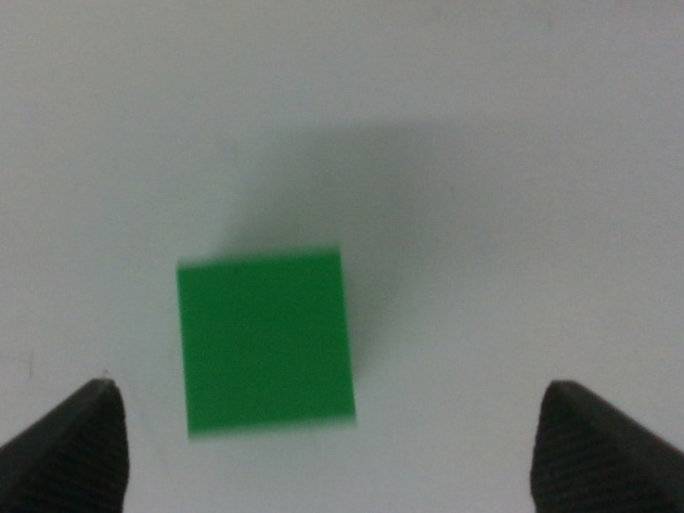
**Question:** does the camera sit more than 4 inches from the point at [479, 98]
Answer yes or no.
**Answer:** yes

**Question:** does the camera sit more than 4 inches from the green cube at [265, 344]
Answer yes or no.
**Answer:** yes

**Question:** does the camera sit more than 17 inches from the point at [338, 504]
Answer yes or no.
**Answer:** no

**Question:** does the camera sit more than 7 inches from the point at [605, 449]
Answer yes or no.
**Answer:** no

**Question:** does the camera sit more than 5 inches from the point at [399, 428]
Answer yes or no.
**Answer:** yes

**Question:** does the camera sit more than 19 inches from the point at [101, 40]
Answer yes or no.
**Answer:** no

